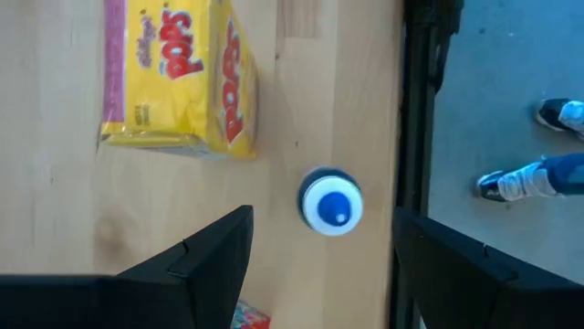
| the yellow cereal carton seen at (178, 78) z-depth | 10 cm |
| depth margin the spot at (293, 205) over the spot at (500, 273) | 17 cm |
| the spot at (434, 75) range from camera | 22 cm |
| sensor-to-spot at (391, 168) distance | 23 cm |
| the spot at (492, 41) camera depth | 104 cm |
| the spot at (484, 65) depth (from camera) | 104 cm |
| camera-to-spot at (21, 211) distance | 24 cm |
